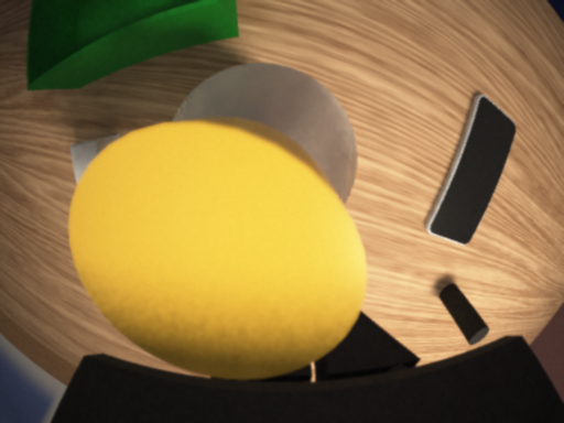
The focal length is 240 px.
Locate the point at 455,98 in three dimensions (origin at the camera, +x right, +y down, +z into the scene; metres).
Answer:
(0.165, -0.108, 0.173)

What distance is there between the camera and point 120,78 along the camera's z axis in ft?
0.554

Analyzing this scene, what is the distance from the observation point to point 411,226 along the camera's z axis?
0.226 m

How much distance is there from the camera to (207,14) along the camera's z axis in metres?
0.109

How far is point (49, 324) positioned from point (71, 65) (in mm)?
583

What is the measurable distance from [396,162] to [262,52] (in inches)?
5.86

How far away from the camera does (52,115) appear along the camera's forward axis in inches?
6.89

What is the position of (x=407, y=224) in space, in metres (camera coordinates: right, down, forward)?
(0.127, 0.013, 0.225)

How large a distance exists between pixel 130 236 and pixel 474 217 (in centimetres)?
29.9

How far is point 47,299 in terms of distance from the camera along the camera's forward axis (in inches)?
11.66

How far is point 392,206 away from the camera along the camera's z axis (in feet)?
0.713

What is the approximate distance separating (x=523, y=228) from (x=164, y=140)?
0.419 m

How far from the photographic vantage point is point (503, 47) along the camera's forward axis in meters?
0.142

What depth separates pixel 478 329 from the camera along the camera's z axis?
0.184m

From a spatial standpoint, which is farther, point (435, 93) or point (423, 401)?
point (435, 93)

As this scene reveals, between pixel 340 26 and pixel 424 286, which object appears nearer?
pixel 340 26
